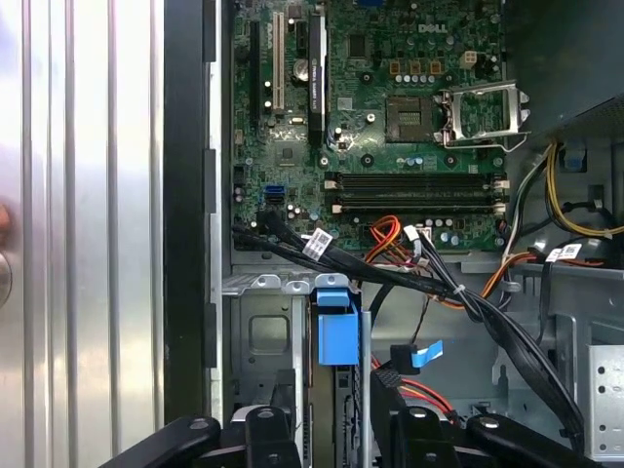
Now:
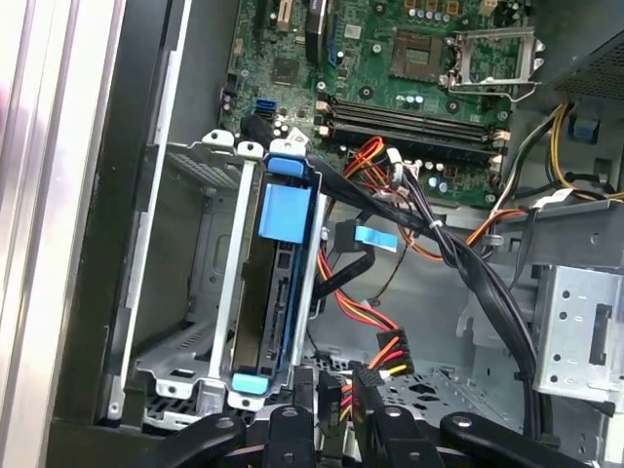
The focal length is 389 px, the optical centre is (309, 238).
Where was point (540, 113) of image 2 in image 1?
[532, 151]
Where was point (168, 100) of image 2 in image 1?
[216, 261]
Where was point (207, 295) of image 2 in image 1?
[248, 376]
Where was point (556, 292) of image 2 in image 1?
[591, 368]
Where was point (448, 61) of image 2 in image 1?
[440, 118]
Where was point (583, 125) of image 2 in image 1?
[572, 156]
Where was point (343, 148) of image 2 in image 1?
[356, 220]
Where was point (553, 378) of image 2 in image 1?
[602, 446]
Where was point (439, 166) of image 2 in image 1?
[448, 222]
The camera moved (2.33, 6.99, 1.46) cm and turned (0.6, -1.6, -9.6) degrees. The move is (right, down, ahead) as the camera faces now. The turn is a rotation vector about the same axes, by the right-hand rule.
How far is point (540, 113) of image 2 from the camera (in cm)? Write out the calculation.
Match in image 1: (532, 151)
Lens distortion: small
With the camera's turn undone = (532, 151) rotated by (-0.6, 1.6, 9.6) degrees = (558, 194)
Shift in y = 194 - 113 = 81 px
Pixels from centre = 194 - 238 = -44 px
Depth = (focal length * move down - pixels from centre * move ahead) / shift = (389 * 6.99 - (-44) * 1.46) / 81 = (2719.11 - (-64.24)) / 81 = 2783.35 / 81 = 34.4 cm
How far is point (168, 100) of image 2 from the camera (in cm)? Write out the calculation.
Match in image 1: (216, 261)
Lens distortion: small
With the camera's turn undone = (216, 261) rotated by (-0.6, 1.6, 9.6) degrees = (224, 250)
Shift in y = 250 - 100 = 150 px
Pixels from centre = 250 - 238 = 12 px
Depth = (focal length * move down - pixels from centre * move ahead) / shift = (389 * 6.99 - 12 * 1.46) / 150 = (2719.11 - 17.52) / 150 = 2701.59 / 150 = 18.0 cm
